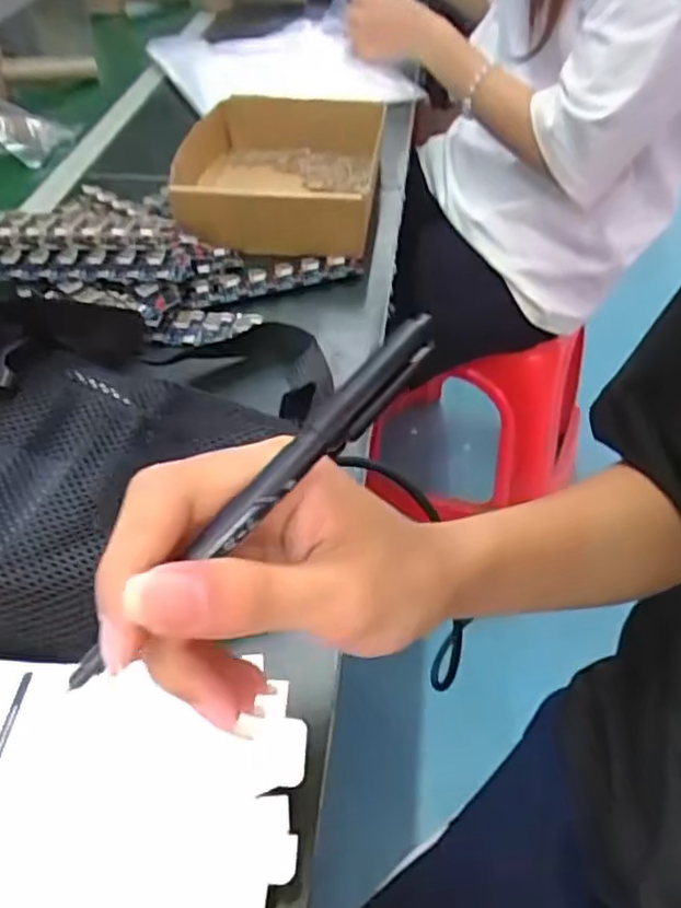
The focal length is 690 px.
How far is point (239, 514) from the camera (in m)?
0.185
